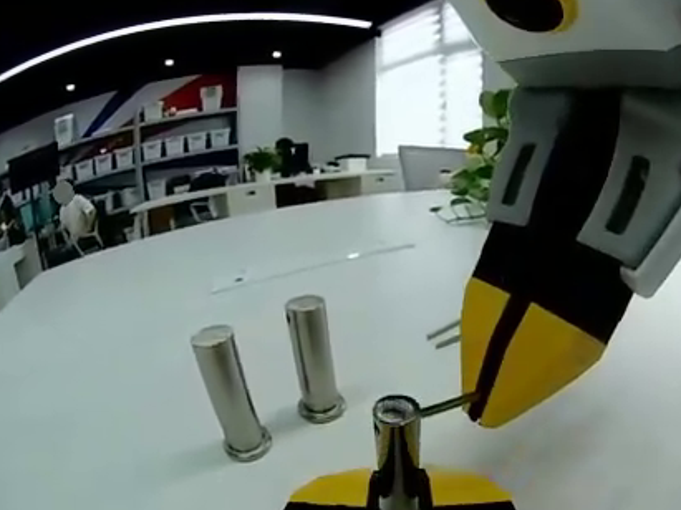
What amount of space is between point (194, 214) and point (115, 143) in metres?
1.958

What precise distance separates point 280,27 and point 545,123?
558.7 cm

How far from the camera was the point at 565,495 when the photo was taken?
10.0 centimetres

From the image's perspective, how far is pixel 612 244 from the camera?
74 millimetres

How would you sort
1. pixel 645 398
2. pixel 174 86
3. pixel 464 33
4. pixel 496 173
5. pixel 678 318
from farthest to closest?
pixel 174 86 > pixel 464 33 > pixel 678 318 > pixel 645 398 > pixel 496 173

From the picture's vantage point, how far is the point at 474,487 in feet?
0.245

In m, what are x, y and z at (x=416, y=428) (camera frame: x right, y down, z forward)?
(0.021, 0.049, 0.090)

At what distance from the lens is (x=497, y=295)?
10.5cm

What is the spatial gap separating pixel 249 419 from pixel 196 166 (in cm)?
531.7

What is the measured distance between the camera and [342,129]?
5.335 meters

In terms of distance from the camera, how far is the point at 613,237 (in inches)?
2.90

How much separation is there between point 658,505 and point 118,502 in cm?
25.8

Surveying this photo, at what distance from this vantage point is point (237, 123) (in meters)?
5.042

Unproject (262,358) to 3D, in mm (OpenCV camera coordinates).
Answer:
(-57, 72, 240)

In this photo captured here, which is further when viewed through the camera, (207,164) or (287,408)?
(207,164)

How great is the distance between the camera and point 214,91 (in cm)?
479.7

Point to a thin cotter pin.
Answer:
[449, 404]

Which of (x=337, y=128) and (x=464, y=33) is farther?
(x=337, y=128)
